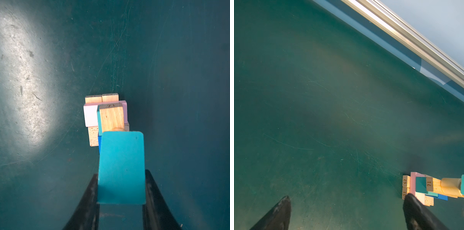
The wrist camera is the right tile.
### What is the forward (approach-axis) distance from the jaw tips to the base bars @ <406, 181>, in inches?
5.9 in

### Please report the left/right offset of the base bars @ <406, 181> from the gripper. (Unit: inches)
right by 5.5 in

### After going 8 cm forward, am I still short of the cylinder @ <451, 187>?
yes

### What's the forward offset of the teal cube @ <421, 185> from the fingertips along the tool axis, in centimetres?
12.6 cm

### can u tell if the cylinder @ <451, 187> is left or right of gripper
right

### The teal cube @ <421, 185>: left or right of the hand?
right

